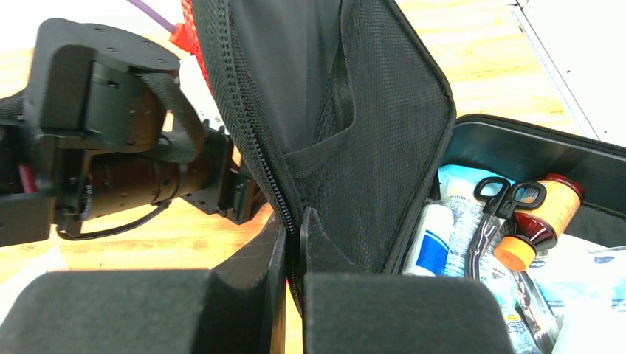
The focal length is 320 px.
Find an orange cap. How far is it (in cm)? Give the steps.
Position in the image: (514, 252)
Endpoints: (506, 265), (523, 241)
Apparent span = sqrt((523 - 506)^2 + (265 - 241)^2) = 29 px
Physical span ≈ 2.7 cm
Distance = focal length * physical span / apparent span = 320 * 2.7 / 29 = 29.8 cm
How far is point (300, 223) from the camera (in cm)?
11.9
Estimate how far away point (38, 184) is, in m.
0.172
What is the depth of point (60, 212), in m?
0.183
